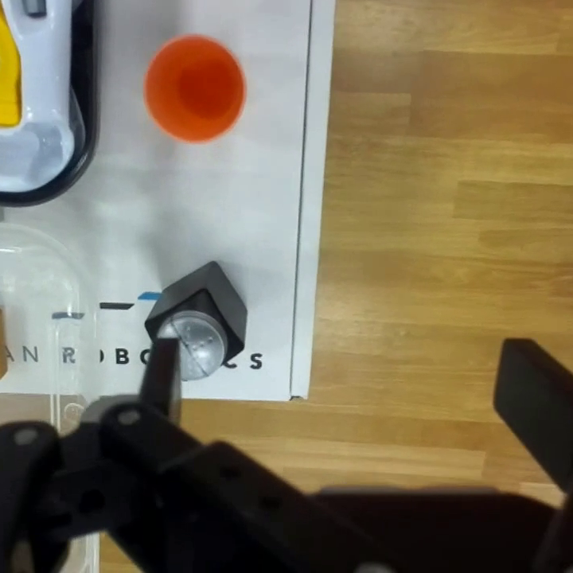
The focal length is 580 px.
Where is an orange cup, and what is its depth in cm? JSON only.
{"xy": [194, 89], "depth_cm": 25.9}
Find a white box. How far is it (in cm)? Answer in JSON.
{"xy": [192, 207], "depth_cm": 29.6}
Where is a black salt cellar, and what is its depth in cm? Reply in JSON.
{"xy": [224, 295], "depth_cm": 27.6}
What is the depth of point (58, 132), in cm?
24.3
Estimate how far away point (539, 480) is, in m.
0.471
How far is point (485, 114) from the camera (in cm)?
37.8
